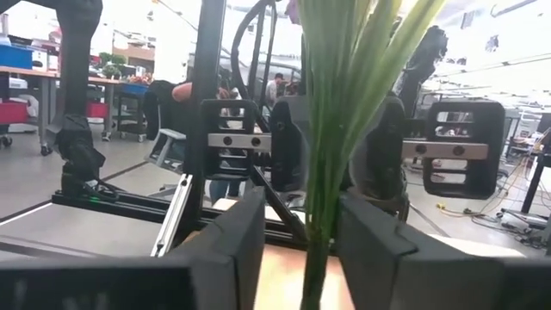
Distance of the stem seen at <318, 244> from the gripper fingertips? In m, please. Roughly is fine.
~0.02 m
